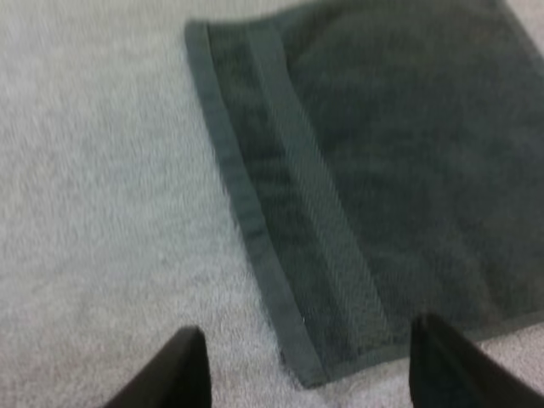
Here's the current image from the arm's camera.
Operator: How far back from the lens is point (296, 158)? Use a full sentence.
Robot: Measured from the camera, point (296, 158) is 35.7 cm away.
Operator: Tell me how far it is between point (382, 231) and point (439, 240). Use a full sentence.
Robot: The distance separating point (382, 231) and point (439, 240) is roughly 3.9 cm.
Operator: Depth of point (223, 371) from the viewer? Use a full sentence.
Robot: The camera is separated from point (223, 371) by 29.5 cm.
Operator: What is the Euclidean distance between point (223, 371) and point (296, 158)? Use a full sentence.
Robot: Point (223, 371) and point (296, 158) sit about 14.9 cm from each other.
Operator: What is the distance between the camera and point (382, 231)? Use a full sentence.
Robot: The distance between the lens and point (382, 231) is 34.2 cm.
Operator: Quick check: how far is point (29, 193) from point (59, 294)? Use a full sentence.
Robot: The distance of point (29, 193) from point (59, 294) is about 7.1 cm.
